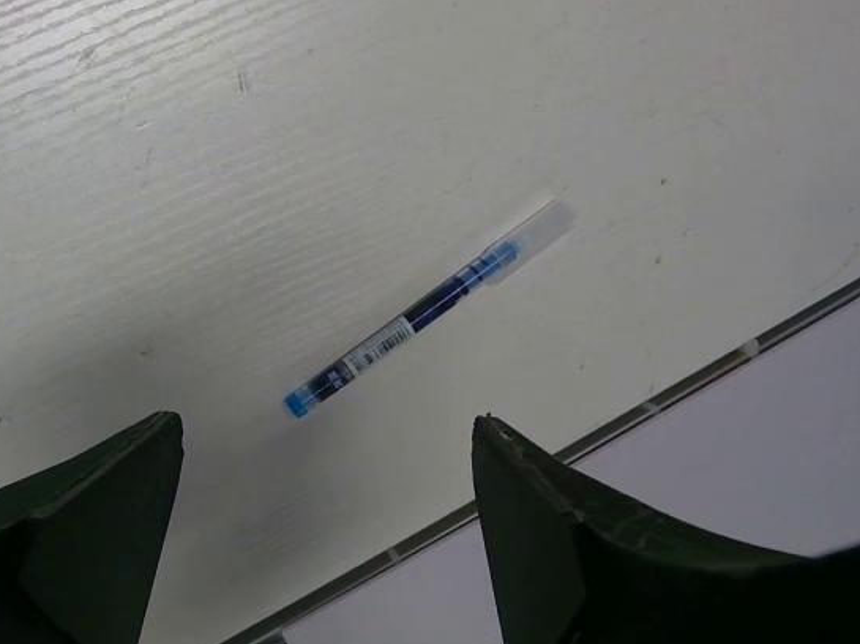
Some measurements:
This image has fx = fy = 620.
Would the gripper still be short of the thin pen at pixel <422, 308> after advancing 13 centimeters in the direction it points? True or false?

False

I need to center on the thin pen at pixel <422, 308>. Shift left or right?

To bring the tool in line with the thin pen at pixel <422, 308>, nudge it right.

